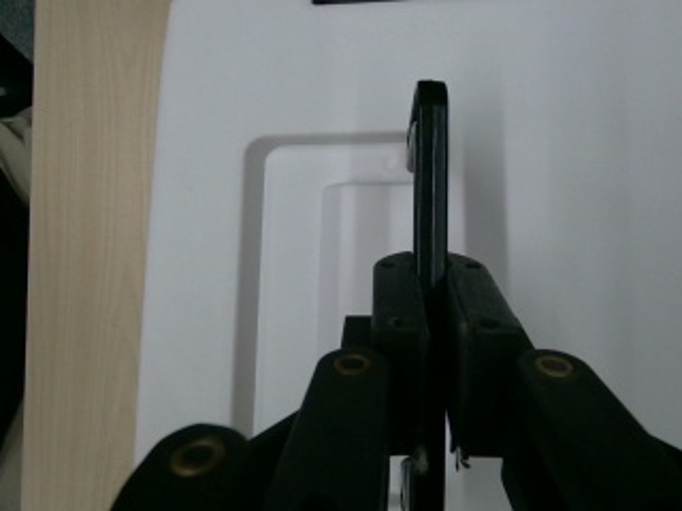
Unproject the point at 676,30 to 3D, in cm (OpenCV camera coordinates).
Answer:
(8.8, -5.9, 11.4)

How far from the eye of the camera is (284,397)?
143 millimetres

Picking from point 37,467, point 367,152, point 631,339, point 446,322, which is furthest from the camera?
point 37,467

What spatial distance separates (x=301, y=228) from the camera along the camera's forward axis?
0.143 meters

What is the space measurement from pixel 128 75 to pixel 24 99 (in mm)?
263

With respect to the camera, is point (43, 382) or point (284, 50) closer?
point (284, 50)

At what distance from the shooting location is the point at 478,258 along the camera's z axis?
130mm

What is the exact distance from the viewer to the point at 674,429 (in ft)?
0.352

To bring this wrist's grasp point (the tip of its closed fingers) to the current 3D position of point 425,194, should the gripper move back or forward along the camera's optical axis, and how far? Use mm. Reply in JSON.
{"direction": "back", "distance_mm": 20}

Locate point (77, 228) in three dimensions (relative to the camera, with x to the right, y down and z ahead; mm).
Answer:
(-176, -18, 325)

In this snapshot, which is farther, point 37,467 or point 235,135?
point 37,467

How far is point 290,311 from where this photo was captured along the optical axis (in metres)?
0.143

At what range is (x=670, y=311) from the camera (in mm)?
112

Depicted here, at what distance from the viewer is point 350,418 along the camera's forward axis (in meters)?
0.061

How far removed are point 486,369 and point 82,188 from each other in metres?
0.329

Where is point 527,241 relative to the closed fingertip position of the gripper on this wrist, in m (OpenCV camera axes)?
(0.034, -0.010, 0.014)

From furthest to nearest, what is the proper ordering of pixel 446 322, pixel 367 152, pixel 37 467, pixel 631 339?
pixel 37 467 > pixel 367 152 > pixel 631 339 > pixel 446 322

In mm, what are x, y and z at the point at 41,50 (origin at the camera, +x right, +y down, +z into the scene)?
(-208, -144, 340)

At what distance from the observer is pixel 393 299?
0.085 m

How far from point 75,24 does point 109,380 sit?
24.7cm

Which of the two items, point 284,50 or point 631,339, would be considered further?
point 284,50

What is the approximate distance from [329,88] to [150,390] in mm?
105

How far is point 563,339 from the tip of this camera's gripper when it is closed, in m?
0.045

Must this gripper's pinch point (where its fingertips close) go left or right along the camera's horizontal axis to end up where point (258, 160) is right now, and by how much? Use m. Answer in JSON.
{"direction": "left", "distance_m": 0.043}

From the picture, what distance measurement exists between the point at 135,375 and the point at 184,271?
0.662 feet

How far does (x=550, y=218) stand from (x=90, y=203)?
30.4cm

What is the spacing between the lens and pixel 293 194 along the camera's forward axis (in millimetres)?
144
